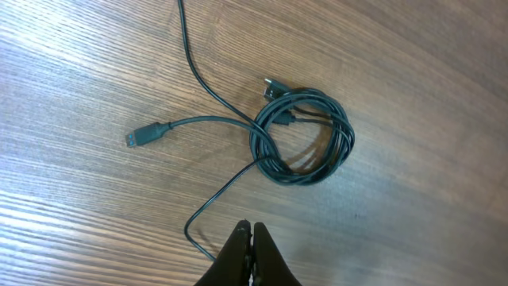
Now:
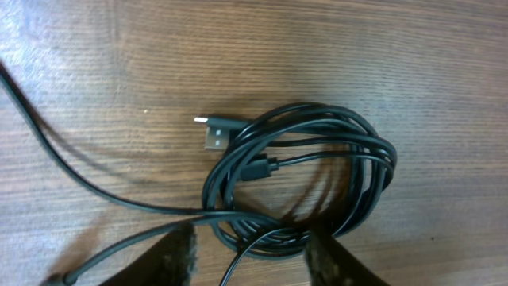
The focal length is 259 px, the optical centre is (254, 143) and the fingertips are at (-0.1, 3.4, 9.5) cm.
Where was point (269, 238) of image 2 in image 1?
[273, 165]
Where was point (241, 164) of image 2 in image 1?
[278, 111]
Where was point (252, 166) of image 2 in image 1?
[282, 115]
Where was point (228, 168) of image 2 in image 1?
[271, 110]
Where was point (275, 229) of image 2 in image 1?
[276, 159]
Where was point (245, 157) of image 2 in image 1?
[281, 108]
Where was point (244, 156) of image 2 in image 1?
[280, 107]
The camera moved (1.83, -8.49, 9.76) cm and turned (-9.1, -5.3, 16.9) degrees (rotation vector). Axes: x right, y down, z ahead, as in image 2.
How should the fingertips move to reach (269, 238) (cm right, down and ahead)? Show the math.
Match in image 1: (273, 165)
Lens distortion: small
Corrected for the turn = (273, 165) rotated by (9.1, 5.3, -16.9) degrees = (297, 114)
Parallax in y = 114 − 238 = -124 px
Pixels from centre = 114 − 143 = -29 px
Depth = (focal length × move down − pixels from centre × move ahead) / parallax = (259 × (-8.49) − (-29) × 9.76) / (-124) = (-2198.91 − (-283.04)) / (-124) = -1915.87 / (-124) = 15.5 cm
Right of the camera = (x − centre x) × depth / focal length = (269 − 254) × 15.5 / 259 = 0.9 cm
Down from the camera = (y − centre y) × depth / focal length = (238 − 143) × 15.5 / 259 = 5.7 cm
Offset = (right, down, depth) − fingertips = (0.9, 5.7, 15.5) − (-0.1, 3.4, 9.5) = (1.0, 2.3, 6.0) cm
Between the fingers? no
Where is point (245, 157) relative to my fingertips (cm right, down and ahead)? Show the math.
Match in image 1: (281, 108)
Lens distortion: small
Corrected for the turn = (281, 108) rotated by (9.1, 5.3, -16.9) degrees = (288, 54)
Parallax in y = 54 − 157 = -103 px
Pixels from centre = 54 − 143 = -89 px
Depth = (focal length × move down − pixels from centre × move ahead) / parallax = (259 × (-8.49) − (-89) × 9.76) / (-103) = (-2198.91 − (-868.64)) / (-103) = -1330.27 / (-103) = 12.9 cm
Right of the camera = (x − centre x) × depth / focal length = (245 − 254) × 12.9 / 259 = -0.4 cm
Down from the camera = (y − centre y) × depth / focal length = (157 − 143) × 12.9 / 259 = 0.7 cm
Offset = (right, down, depth) − fingertips = (-0.4, 0.7, 12.9) − (-0.1, 3.4, 9.5) = (-0.3, -2.7, 3.4) cm
Between the fingers? no
